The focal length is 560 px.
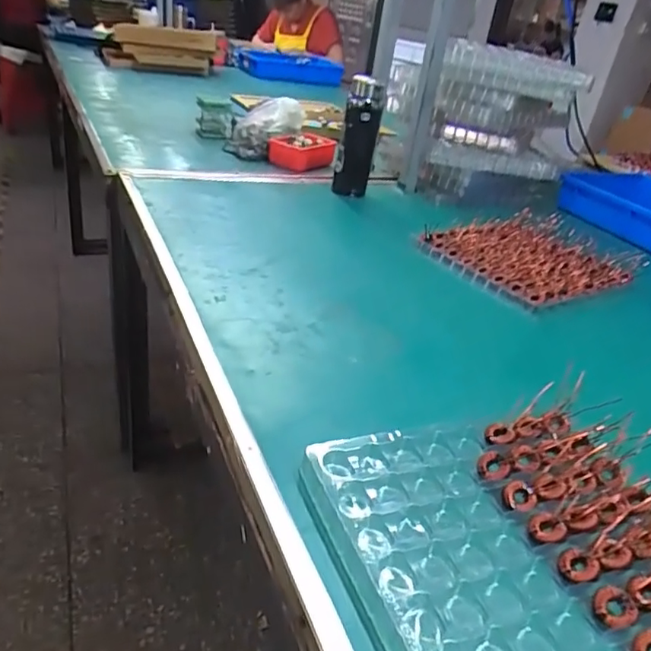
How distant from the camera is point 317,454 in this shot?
18.19 inches

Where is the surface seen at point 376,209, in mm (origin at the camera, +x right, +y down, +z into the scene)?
(114, -258, 1245)

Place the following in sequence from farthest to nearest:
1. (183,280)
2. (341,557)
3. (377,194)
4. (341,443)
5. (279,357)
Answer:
(377,194) → (183,280) → (279,357) → (341,443) → (341,557)

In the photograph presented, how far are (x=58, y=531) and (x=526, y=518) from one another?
3.588 ft

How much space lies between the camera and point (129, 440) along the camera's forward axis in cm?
138.0

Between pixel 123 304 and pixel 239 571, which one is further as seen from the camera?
pixel 123 304

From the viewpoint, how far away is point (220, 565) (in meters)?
1.16

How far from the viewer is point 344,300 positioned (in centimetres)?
77.9

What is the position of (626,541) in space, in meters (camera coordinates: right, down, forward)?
(0.233, 0.167, 0.433)

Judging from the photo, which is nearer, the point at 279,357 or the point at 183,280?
the point at 279,357

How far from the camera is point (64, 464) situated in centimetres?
135.6

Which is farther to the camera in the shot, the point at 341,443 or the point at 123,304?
the point at 123,304

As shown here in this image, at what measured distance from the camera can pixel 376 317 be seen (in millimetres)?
729

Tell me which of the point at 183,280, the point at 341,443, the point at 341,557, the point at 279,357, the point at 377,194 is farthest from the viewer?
the point at 377,194

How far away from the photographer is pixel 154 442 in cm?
137.3

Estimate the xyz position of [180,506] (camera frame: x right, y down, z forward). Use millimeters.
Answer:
(-347, 434, 1339)

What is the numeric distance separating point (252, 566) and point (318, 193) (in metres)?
0.81

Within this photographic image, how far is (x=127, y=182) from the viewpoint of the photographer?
3.292 ft

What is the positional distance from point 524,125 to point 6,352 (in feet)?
5.09

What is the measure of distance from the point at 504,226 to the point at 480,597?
81.2cm

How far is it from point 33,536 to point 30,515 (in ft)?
0.19

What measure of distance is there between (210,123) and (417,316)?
1.03 metres

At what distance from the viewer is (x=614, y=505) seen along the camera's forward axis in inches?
18.06
